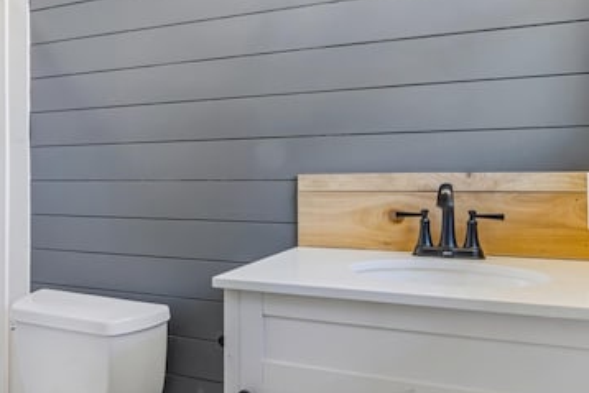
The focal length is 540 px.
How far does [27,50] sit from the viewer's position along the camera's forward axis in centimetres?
190

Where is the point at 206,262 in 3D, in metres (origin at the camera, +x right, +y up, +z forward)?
(-0.28, -0.21, 1.68)

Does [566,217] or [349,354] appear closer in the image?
[349,354]

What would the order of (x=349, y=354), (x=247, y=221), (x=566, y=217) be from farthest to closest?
(x=247, y=221) → (x=566, y=217) → (x=349, y=354)

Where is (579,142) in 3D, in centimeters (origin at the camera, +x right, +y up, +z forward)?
(68, 13, 138)

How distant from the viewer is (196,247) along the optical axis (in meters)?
1.69

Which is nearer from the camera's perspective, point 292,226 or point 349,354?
point 349,354

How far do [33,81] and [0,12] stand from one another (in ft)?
0.95

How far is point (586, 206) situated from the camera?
135 cm

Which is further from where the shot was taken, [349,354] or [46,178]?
[46,178]

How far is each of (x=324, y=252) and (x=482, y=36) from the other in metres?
0.69

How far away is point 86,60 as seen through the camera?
1.83m

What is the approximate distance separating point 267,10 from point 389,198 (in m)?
0.66

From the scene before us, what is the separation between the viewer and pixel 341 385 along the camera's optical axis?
1016mm

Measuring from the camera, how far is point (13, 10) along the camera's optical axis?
191 centimetres

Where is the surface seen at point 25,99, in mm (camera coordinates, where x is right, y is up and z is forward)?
(-983, 354, 1902)

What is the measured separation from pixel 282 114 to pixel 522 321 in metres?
0.92

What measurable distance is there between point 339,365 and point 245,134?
832 millimetres

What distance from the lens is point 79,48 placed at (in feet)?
6.02

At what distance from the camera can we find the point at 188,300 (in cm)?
169

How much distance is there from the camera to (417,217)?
4.79 ft

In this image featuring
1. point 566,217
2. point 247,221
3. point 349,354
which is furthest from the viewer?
point 247,221

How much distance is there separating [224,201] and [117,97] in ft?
1.75
